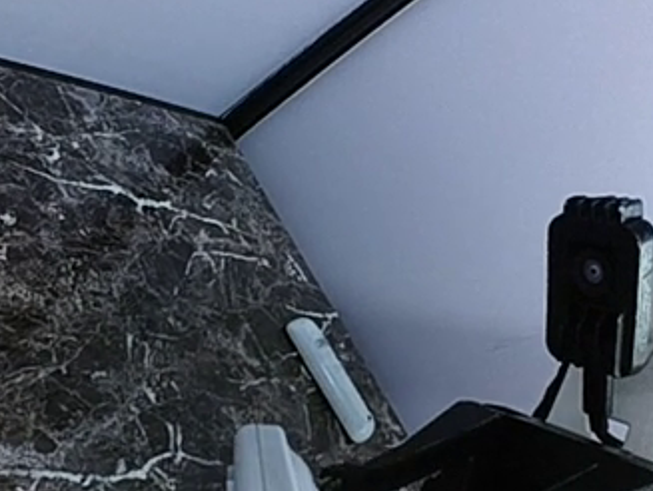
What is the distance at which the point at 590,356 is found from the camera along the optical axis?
0.664 ft

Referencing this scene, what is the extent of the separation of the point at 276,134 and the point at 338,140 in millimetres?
97

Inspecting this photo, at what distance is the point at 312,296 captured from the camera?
81.3 centimetres

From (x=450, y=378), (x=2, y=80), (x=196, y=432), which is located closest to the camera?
(x=196, y=432)

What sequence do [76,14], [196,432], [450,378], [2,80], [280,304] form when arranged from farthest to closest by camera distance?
[450,378]
[280,304]
[76,14]
[2,80]
[196,432]

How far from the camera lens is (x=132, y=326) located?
507mm

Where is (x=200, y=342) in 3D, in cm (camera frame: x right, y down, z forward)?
(-10.6, 8.1, 56.7)

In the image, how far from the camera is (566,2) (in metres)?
0.808

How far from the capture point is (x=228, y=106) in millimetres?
941

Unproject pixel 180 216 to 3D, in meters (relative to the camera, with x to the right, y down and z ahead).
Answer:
(-0.143, -0.029, 0.666)

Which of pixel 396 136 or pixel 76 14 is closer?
pixel 76 14

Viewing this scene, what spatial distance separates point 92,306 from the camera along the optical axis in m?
0.479

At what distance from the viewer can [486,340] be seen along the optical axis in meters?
0.843

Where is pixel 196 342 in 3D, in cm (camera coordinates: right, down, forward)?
(-10.9, 8.1, 56.4)

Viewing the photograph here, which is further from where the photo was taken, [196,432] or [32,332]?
[196,432]

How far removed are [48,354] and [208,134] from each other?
47.8cm

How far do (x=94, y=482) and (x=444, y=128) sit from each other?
0.642 m

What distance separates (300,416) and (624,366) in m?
0.469

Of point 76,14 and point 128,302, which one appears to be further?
point 76,14

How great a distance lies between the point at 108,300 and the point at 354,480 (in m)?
0.363

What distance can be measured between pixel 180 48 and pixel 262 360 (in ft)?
1.221

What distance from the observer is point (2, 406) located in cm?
36.1

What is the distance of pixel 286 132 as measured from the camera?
3.176ft
